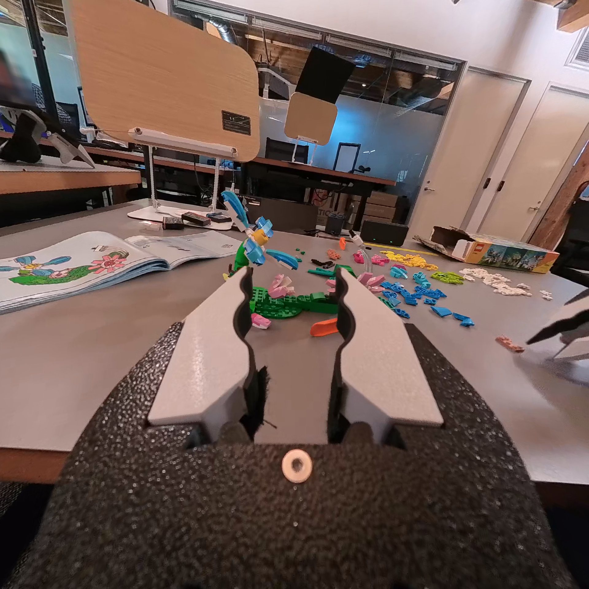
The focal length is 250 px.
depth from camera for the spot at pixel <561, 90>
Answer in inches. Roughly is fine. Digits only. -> 134
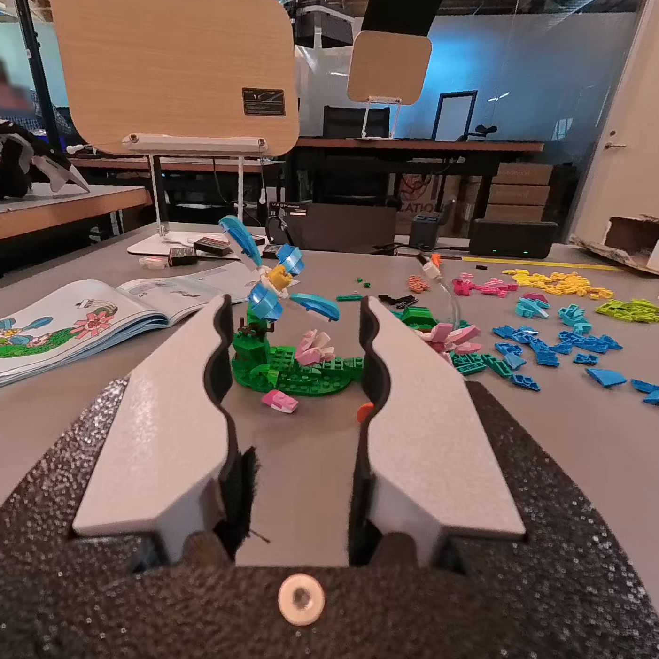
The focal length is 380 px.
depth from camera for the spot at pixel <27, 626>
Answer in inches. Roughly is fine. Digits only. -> 2
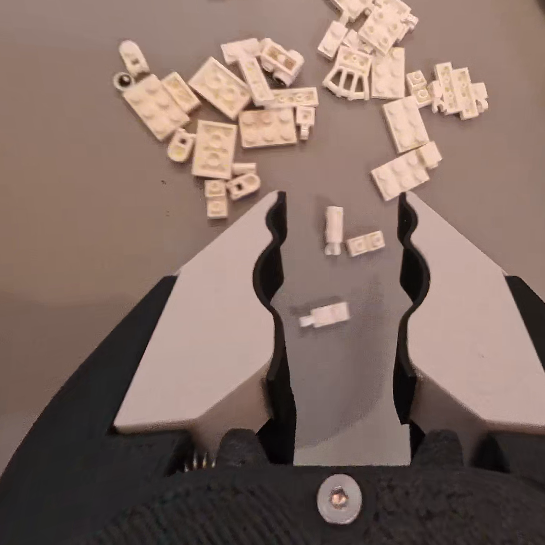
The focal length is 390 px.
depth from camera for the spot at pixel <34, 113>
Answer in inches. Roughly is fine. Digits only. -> 7
